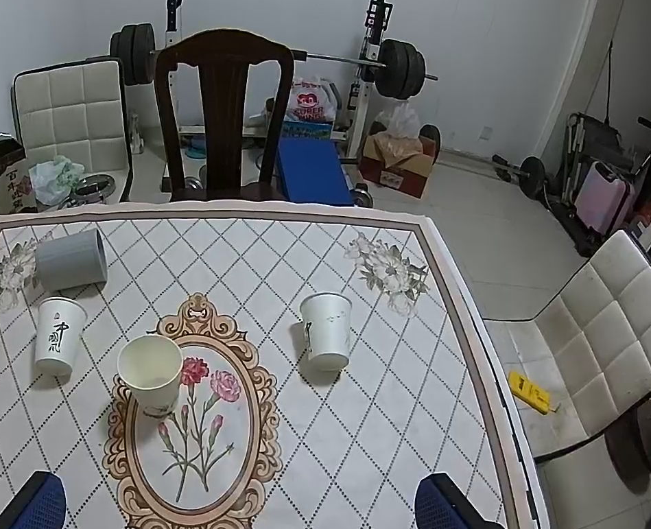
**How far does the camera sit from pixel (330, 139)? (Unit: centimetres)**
224.4 cm

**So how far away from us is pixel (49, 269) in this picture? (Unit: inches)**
20.8 in

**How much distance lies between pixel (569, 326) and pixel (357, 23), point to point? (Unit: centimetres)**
193.6 cm

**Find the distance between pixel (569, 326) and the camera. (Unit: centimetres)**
107.0 cm

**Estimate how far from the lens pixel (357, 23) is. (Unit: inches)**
84.9 in

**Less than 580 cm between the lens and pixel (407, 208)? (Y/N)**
Y

